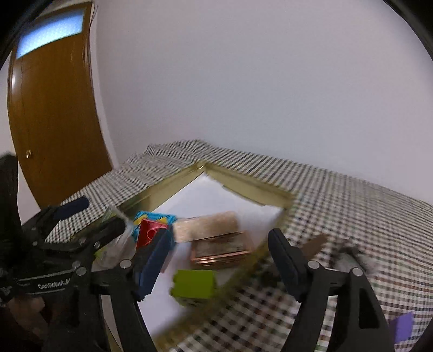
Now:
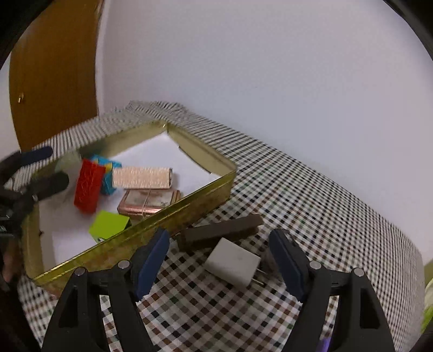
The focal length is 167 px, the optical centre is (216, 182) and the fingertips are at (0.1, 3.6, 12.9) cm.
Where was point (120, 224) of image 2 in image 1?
[207, 281]
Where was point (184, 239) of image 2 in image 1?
[271, 275]
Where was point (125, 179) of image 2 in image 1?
[190, 232]
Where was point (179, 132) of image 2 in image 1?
[220, 170]
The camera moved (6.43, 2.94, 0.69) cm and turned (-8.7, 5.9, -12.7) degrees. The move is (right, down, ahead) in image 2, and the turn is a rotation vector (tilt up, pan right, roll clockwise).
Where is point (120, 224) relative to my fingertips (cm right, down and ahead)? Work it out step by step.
Match in image 1: (207, 281)
Lens distortion: too large to triangulate
Depth ≈ 17.9 cm
Right of the camera ≈ -12.1 cm
Down from the camera ≈ 5.2 cm
Offset = (right, down, depth) - fingertips = (-12.1, 5.2, 17.9) - (0.1, 3.6, 12.9) = (-12.2, 1.6, 5.0) cm
Is that point where the fingertips would close? no
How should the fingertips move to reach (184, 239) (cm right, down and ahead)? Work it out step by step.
Match in image 1: (271, 275)
Lens distortion: too large to triangulate
Depth ≈ 19.6 cm
Right of the camera ≈ -3.9 cm
Down from the camera ≈ 7.0 cm
Offset = (right, down, depth) - fingertips = (-3.9, 7.0, 19.6) - (0.1, 3.6, 12.9) = (-4.0, 3.4, 6.7) cm
Is that point where the fingertips would close? no
